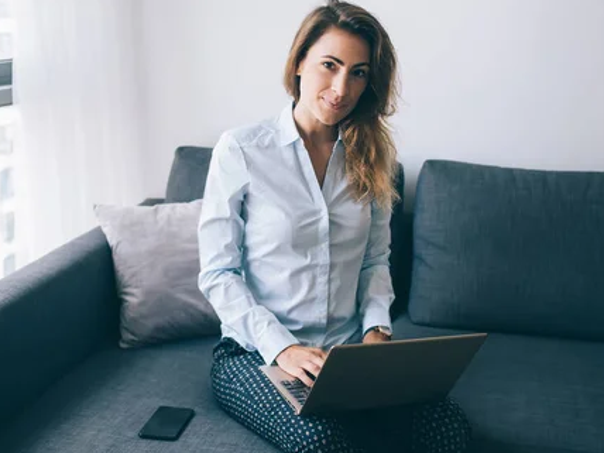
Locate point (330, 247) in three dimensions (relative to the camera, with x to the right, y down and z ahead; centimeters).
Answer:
(6, 5, 192)

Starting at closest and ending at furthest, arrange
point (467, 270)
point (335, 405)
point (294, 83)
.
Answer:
point (335, 405)
point (294, 83)
point (467, 270)

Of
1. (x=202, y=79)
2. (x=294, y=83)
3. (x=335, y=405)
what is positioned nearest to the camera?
(x=335, y=405)

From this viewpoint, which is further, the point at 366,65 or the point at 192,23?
the point at 192,23

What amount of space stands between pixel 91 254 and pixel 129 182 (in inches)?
24.9

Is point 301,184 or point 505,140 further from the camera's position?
point 505,140

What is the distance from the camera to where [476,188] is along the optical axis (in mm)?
2371

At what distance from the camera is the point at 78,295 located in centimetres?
208

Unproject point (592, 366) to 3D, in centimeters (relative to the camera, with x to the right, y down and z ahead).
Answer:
(71, 34, 215)

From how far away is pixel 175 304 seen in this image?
218 cm

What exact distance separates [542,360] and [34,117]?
1.43 metres

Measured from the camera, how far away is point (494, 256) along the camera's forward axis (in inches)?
91.2

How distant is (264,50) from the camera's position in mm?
2688

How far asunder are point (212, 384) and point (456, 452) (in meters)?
0.53

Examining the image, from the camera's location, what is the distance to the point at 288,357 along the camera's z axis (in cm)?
173

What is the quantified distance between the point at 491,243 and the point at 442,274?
0.51 feet

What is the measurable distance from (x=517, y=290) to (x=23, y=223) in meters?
1.31

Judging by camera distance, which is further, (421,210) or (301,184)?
(421,210)

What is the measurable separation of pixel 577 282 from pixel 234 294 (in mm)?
987

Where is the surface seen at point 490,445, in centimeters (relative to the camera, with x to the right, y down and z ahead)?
(39, 45, 182)

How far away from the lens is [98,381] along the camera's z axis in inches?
78.4

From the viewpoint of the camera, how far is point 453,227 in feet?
7.71

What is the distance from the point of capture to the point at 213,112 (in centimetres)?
276
